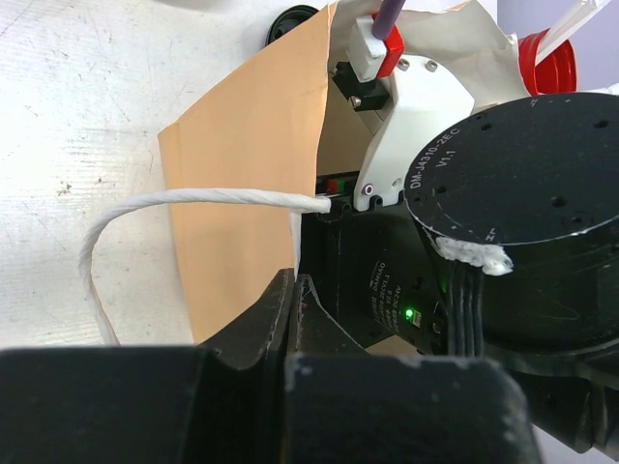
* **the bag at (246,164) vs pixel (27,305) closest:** bag at (246,164)
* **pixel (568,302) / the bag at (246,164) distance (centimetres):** 14.2
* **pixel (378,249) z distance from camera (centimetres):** 18.3
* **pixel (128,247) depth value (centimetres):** 33.4
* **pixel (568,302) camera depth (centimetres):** 9.3
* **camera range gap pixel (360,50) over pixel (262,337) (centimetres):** 8.5
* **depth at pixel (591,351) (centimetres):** 9.9
